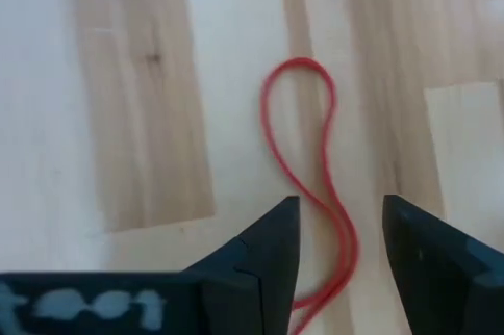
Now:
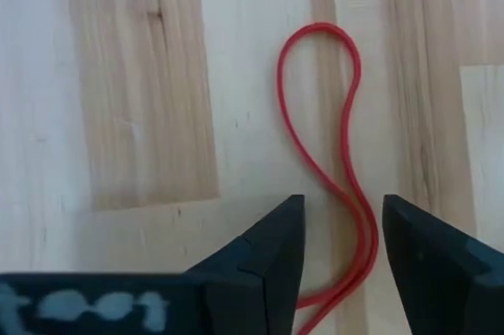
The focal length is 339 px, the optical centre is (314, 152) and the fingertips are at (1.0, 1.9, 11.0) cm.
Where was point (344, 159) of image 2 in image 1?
[324, 174]
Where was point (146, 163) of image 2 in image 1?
[150, 189]
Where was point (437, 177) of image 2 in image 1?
[408, 186]
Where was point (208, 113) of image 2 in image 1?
[203, 141]
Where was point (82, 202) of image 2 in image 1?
[96, 224]
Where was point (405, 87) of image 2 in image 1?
[377, 110]
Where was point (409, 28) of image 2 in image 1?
[379, 60]
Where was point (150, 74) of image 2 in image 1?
[150, 109]
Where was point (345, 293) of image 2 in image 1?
[330, 298]
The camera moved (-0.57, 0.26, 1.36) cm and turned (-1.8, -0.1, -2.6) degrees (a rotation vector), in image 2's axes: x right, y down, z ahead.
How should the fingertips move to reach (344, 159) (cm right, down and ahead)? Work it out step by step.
Match in image 1: (324, 174)
Lens distortion: small
Corrected for the turn = (324, 174) rotated by (1.8, 0.1, 2.6) degrees = (324, 164)
Parallax in x = 324 - 344 = -20 px
Pixels from centre = 324 - 314 = 10 px
Depth = (focal length × move right - pixels from centre × move ahead) / parallax = (339 × (-0.57) - 10 × 1.36) / (-20) = (-193.23 - 13.6) / (-20) = -206.83 / (-20) = 10.3 cm
Right of the camera = (x - centre x) × depth / focal length = (344 - 314) × 10.3 / 339 = 0.9 cm
Down from the camera = (y - centre y) × depth / focal length = (159 - 152) × 10.3 / 339 = 0.2 cm
From the fingertips = (right, down, depth) - fingertips = (0.9, 0.2, 10.3) - (1.0, 1.9, 11.0) = (-0.1, -1.7, -0.7) cm
Would closing now pinch that exact spot? no
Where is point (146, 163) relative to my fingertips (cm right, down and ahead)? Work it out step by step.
Match in image 1: (150, 189)
Lens distortion: small
Corrected for the turn = (150, 189) rotated by (1.8, 0.1, 2.6) degrees = (150, 171)
Parallax in y = 171 - 163 = 8 px, too small to triangulate
Depth by eye ≈ 9.6 cm
Right of the camera = (x - centre x) × depth / focal length = (146 - 314) × 9.6 / 339 = -4.8 cm
Down from the camera = (y - centre y) × depth / focal length = (163 - 152) × 9.6 / 339 = 0.3 cm
From the fingertips = (right, down, depth) - fingertips = (-4.8, 0.3, 9.6) - (1.0, 1.9, 11.0) = (-5.8, -1.6, -1.4) cm
Would closing now pinch that exact spot? no
